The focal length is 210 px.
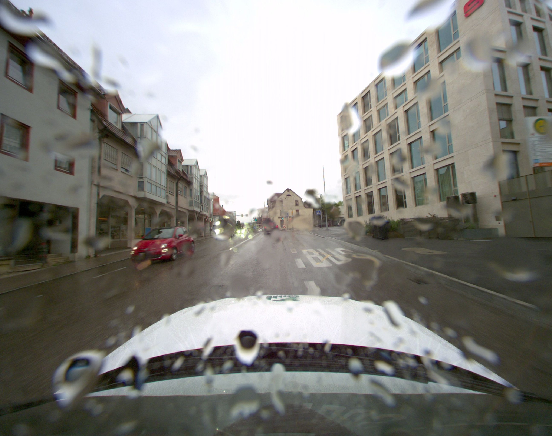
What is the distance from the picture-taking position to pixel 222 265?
703cm

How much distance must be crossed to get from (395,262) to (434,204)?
17400mm

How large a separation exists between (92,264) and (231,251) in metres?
5.89

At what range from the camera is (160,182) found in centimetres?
1664

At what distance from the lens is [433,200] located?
65.0 ft

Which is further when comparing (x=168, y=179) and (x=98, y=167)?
(x=168, y=179)

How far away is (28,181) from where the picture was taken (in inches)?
311

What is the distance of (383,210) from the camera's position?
1085 inches

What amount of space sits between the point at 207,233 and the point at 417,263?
31.8 m

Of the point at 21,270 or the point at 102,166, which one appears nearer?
the point at 21,270

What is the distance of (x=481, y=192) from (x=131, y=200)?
25.8 m

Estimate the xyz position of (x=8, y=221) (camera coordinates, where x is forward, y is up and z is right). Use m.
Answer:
(7.38, -0.18, -9.71)

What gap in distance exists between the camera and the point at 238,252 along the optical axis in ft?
32.6

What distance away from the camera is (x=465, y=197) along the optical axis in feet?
52.2

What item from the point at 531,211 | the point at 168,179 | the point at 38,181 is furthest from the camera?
the point at 168,179

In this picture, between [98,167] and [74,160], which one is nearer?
[74,160]

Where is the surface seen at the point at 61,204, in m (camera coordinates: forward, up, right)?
(9.15, 0.54, -9.66)

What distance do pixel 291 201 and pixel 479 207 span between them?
165 feet

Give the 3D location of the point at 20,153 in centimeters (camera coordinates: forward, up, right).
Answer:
(776, 234, -973)

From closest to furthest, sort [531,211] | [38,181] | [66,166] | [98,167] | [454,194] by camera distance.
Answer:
[38,181]
[66,166]
[98,167]
[531,211]
[454,194]

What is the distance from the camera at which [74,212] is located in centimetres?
987

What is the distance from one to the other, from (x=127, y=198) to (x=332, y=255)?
13.5 meters

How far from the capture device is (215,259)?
8.34 meters
